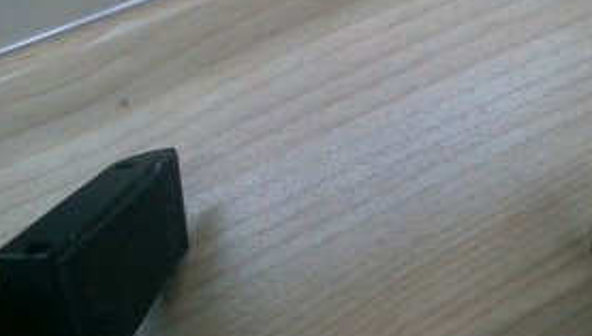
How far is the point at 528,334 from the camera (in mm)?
124

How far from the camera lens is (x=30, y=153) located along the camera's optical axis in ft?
0.496

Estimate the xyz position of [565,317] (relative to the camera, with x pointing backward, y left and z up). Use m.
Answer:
(-0.125, -0.076, -0.042)

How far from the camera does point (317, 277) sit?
0.435ft

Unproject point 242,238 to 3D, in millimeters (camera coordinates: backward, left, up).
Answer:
(-138, 15, -20)

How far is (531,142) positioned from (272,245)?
8.9cm

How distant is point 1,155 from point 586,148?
0.185 meters

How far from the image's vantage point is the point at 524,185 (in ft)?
0.457

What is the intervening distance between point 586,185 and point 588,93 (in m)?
0.034

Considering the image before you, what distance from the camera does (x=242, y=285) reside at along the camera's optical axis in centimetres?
13.2

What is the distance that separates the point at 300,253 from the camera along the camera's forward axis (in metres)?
0.135

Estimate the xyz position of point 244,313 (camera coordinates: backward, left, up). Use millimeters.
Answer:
(-130, 13, -39)

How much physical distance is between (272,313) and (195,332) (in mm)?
21

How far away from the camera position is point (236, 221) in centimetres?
14.0

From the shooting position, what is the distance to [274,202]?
0.141 metres

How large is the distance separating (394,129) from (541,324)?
0.071 metres

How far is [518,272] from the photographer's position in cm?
13.0
